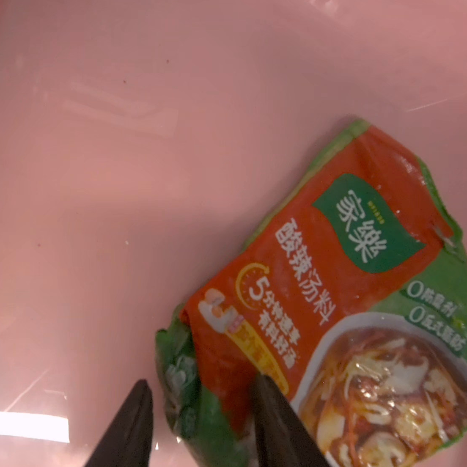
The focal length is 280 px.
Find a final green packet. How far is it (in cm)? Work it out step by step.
Location: (357, 281)
Edges: (187, 445), (463, 238)
Apparent size = √((463 − 187)² + (445 − 238)²) = 345 px
Real size ≈ 12.7 cm
Depth = focal length × real size / apparent size = 280 × 12.7 / 345 = 10.3 cm
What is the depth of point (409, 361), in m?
0.113
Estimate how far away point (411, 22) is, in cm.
12.6
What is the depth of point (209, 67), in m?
0.108
